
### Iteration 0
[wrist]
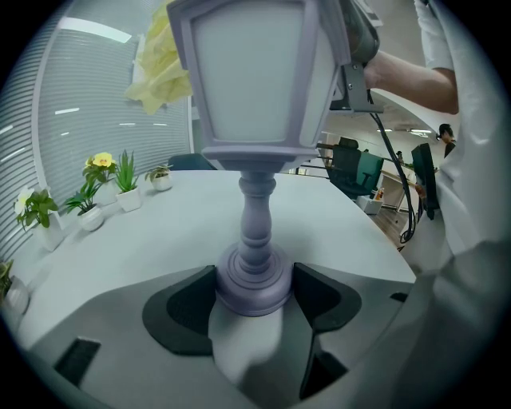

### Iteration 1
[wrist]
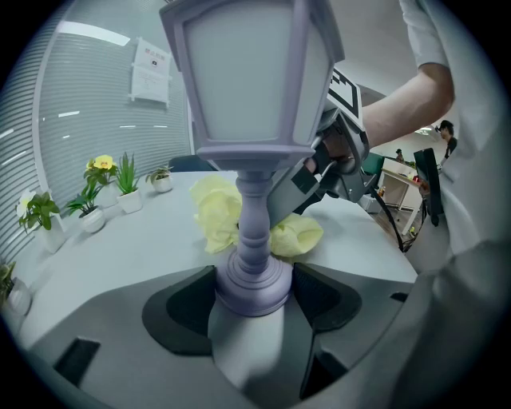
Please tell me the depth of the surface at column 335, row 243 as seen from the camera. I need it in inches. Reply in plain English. Roughly 5.8 inches.
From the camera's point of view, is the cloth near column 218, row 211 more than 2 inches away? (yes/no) yes
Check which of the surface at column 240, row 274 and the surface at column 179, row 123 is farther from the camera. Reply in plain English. The surface at column 179, row 123 is the more distant one.
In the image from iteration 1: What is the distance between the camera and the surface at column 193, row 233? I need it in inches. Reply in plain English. 6.5 inches or so.
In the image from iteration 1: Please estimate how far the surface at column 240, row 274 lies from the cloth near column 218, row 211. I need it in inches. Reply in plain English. Roughly 2.2 inches in a straight line.
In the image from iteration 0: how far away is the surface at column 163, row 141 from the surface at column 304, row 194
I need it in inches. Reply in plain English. That's roughly 40.8 inches.
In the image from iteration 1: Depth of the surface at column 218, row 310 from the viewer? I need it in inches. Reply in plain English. 3.1 inches, roughly.
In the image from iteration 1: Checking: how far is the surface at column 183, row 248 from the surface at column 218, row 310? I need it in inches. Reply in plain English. roughly 3.7 inches
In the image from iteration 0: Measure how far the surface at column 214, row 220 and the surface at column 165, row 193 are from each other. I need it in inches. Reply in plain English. Looks like 8.7 inches.
